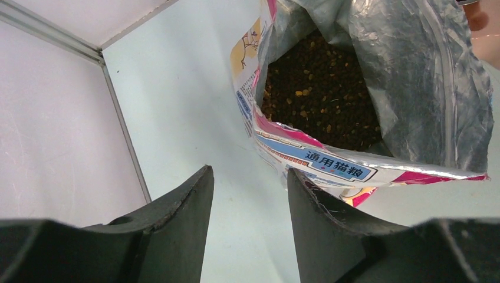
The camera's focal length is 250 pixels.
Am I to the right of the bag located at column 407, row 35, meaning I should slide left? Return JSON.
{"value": false}

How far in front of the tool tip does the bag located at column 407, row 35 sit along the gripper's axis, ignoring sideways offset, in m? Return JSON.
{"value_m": 0.139}

